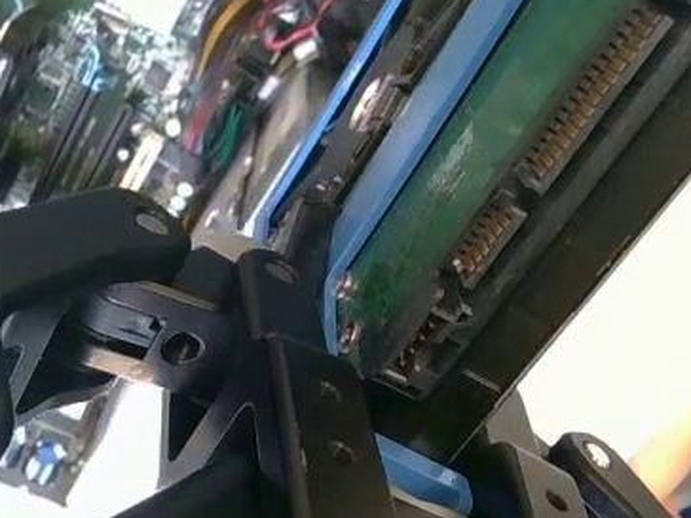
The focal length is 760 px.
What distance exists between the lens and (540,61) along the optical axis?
4.14 inches

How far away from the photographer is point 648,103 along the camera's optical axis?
3.67 inches

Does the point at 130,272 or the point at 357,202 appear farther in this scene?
the point at 357,202

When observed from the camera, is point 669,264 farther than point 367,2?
Yes

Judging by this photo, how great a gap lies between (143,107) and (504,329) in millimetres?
354

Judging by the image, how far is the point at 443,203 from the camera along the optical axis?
11.3cm

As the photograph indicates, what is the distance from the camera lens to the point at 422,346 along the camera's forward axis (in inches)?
4.29

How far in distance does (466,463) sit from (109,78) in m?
0.358

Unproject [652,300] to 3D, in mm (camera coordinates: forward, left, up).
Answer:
(528, -215, -30)

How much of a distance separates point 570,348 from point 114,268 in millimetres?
483

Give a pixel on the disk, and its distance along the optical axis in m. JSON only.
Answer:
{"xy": [507, 164], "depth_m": 0.102}

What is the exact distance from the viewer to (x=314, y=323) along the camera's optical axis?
4.36 inches

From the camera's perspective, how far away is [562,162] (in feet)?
0.321

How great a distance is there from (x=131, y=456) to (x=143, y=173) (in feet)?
0.534

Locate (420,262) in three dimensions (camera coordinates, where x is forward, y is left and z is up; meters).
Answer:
(0.112, -0.011, -0.001)

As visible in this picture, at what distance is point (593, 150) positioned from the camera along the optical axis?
96mm

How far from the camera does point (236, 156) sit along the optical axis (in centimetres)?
40.2

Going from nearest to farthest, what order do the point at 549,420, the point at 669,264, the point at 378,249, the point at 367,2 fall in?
the point at 378,249, the point at 367,2, the point at 669,264, the point at 549,420
